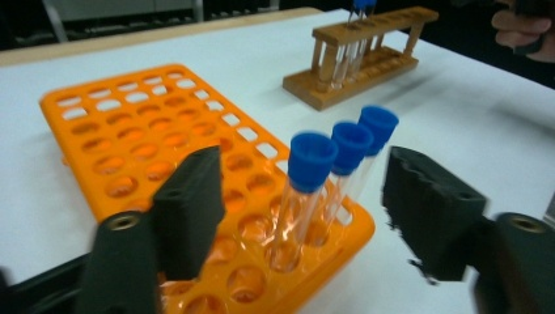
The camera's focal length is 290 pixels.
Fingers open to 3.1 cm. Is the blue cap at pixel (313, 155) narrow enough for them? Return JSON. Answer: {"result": true}
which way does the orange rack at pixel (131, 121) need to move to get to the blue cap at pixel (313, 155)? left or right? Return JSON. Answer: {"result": "right"}
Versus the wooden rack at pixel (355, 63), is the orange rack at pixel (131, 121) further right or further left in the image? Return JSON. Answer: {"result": "left"}
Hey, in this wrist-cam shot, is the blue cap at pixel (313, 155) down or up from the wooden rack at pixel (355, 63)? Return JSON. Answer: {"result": "down"}
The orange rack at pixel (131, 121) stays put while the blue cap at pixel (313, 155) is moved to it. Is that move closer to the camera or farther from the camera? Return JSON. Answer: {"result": "farther"}
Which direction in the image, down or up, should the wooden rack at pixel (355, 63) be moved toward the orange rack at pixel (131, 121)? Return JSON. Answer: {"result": "down"}
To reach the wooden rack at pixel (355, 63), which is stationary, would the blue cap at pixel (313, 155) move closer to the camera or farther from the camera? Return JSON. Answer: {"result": "farther"}
